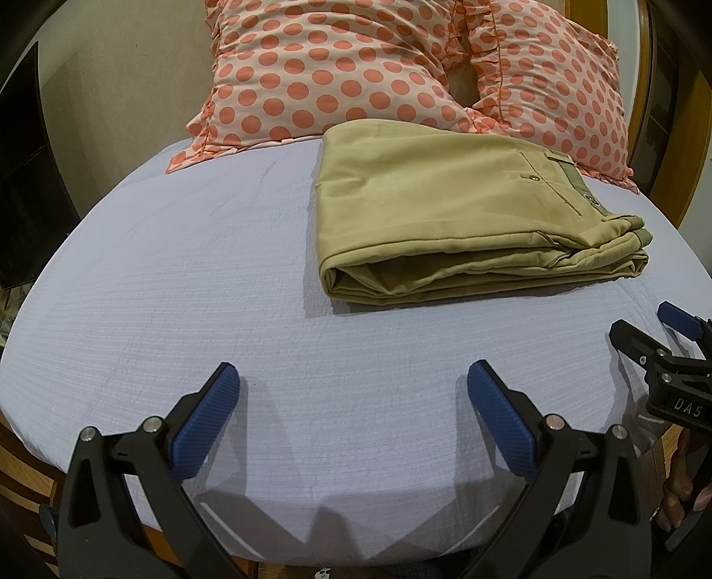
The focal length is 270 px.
Depth-wise, of the lavender bed sheet at <177, 275> and point <247, 227>, the nearer is the lavender bed sheet at <177, 275>.
The distance from the camera to point <519, 433> is 6.1 centimetres.
The distance between the lens and point <169, 283> is 15.3 centimetres.
The distance from the camera to point <292, 508> is 7.7 centimetres.
